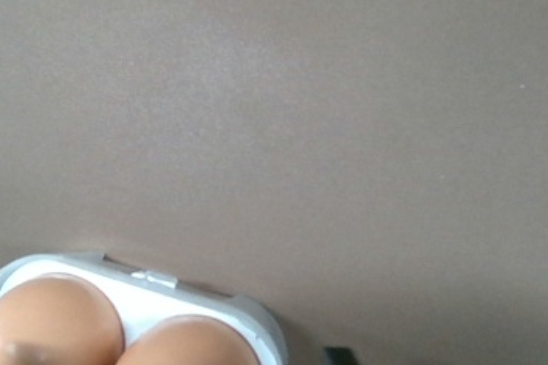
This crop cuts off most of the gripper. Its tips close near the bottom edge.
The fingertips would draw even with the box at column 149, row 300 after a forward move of 2.7 cm.
